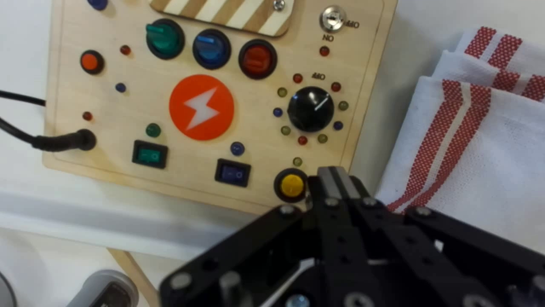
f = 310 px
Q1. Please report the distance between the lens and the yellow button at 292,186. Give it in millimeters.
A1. 195mm

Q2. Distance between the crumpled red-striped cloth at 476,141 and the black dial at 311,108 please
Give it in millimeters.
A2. 92mm

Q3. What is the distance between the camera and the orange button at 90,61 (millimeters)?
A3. 186mm

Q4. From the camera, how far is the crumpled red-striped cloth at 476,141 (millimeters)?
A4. 171mm

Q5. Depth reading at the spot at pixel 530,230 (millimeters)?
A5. 155mm

